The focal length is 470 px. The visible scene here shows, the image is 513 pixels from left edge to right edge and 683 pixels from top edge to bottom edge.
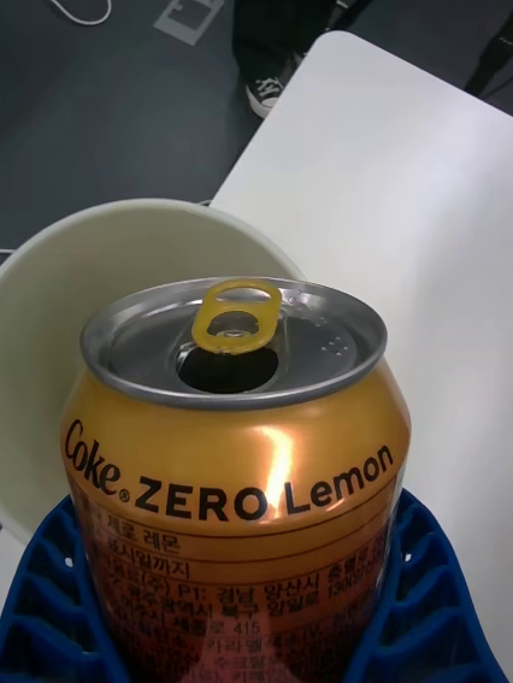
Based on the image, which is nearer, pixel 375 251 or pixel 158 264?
pixel 158 264

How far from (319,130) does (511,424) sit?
41.9 centimetres

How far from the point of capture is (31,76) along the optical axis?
4.543 ft

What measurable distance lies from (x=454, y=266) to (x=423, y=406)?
17.8cm

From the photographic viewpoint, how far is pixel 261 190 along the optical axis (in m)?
0.565

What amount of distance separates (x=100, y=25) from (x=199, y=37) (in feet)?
1.035

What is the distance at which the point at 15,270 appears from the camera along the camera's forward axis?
0.864ft

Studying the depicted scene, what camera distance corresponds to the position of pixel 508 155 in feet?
2.055

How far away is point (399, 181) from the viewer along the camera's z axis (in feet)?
1.950

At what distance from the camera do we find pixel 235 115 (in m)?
1.430

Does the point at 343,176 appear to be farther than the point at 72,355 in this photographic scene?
Yes

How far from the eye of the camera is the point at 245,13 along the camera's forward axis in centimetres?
116.9

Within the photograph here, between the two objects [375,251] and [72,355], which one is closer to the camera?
[72,355]

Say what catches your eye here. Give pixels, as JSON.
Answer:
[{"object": "orange-gold can", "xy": [239, 459]}]

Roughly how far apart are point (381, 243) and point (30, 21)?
59.55 inches

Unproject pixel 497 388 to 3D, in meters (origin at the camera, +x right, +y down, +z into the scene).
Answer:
(0.271, 0.052, 0.540)

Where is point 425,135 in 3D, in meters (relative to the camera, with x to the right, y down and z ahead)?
(0.222, -0.271, 0.618)

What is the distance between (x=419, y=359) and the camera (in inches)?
21.13
